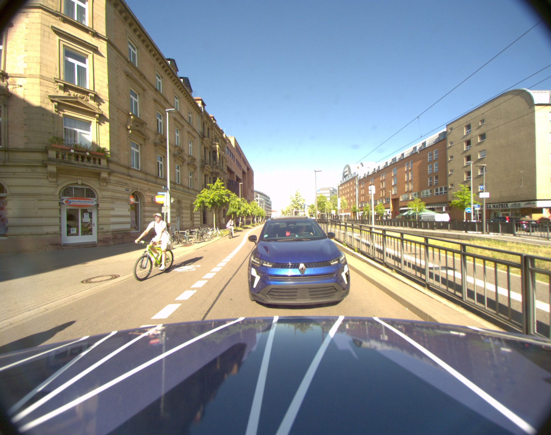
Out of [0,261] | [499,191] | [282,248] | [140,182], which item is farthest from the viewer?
[499,191]

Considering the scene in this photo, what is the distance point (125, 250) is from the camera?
36.1 feet

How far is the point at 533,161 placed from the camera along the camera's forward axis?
2538cm

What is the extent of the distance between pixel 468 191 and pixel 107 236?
4134 cm

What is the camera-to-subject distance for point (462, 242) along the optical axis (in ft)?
37.6

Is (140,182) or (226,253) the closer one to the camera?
(226,253)

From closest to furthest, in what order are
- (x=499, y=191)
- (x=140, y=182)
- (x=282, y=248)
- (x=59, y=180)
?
1. (x=282, y=248)
2. (x=59, y=180)
3. (x=140, y=182)
4. (x=499, y=191)

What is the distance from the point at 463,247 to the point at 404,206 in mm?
51135

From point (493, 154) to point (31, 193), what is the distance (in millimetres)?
51111

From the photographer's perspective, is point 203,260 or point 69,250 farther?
point 69,250

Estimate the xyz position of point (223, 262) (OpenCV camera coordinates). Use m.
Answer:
(-2.13, 1.72, 7.80)

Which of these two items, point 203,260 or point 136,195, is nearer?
point 203,260

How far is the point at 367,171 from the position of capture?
76160 millimetres

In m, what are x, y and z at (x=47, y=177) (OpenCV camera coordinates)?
(-11.84, -2.16, 10.00)

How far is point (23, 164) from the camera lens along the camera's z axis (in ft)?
32.1

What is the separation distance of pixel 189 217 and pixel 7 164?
43.2 ft

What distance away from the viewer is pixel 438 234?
14.0m

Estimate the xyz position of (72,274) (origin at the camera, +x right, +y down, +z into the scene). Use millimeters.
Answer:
(-6840, 1858, 6495)

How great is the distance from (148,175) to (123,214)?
392 centimetres

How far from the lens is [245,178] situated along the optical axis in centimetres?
6313

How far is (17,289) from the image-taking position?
16.8 feet

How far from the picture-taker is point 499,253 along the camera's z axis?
842 centimetres

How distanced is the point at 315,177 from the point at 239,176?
39154 millimetres
